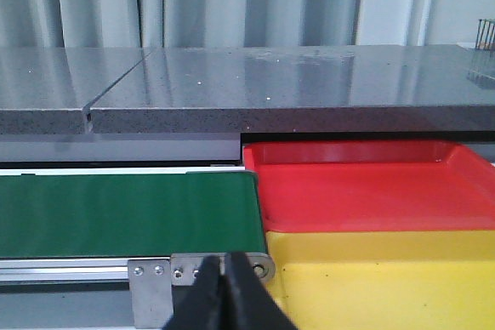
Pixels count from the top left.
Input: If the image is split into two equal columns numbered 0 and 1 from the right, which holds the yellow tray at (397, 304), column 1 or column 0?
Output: Column 0.
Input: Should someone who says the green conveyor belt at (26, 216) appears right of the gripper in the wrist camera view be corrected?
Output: Yes.
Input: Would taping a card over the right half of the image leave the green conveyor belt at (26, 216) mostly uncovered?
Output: Yes.
